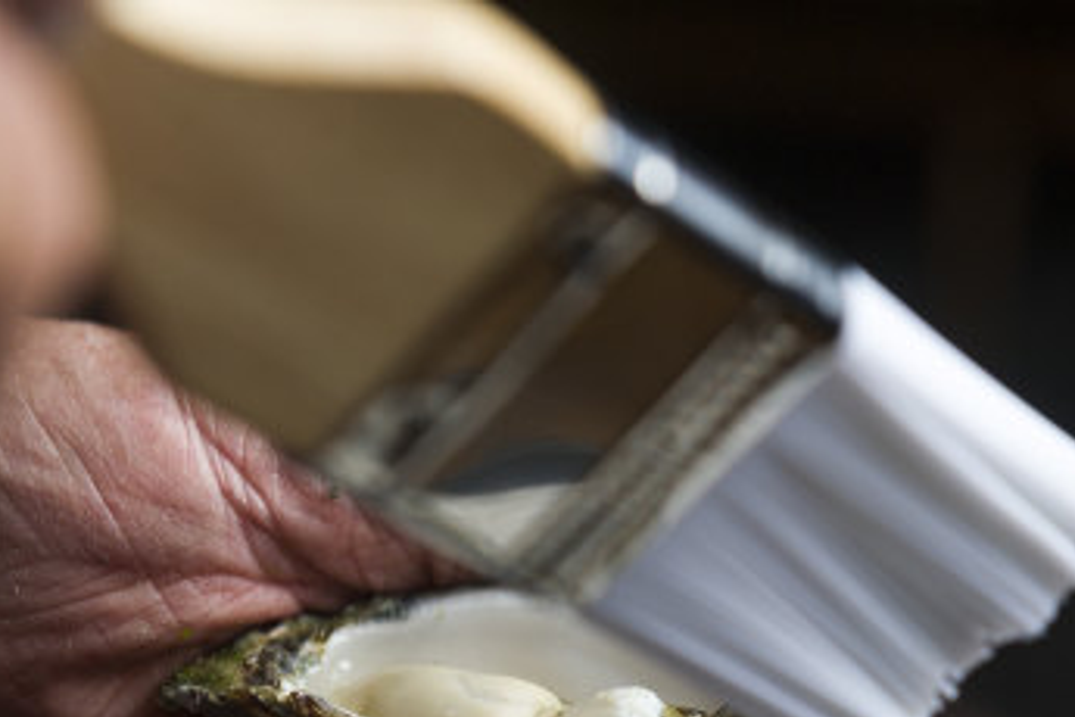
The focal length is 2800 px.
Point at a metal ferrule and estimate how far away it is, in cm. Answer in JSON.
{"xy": [596, 375], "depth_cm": 25.9}
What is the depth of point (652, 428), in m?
0.266
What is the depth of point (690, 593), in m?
0.279
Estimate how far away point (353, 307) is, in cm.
24.4
